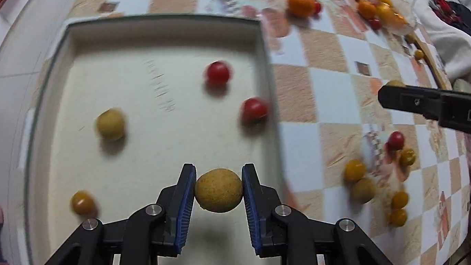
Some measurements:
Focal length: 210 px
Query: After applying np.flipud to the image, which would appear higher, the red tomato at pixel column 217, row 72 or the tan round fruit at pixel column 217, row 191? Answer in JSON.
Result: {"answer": "the tan round fruit"}
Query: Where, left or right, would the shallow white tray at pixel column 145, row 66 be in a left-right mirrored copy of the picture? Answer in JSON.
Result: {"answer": "right"}
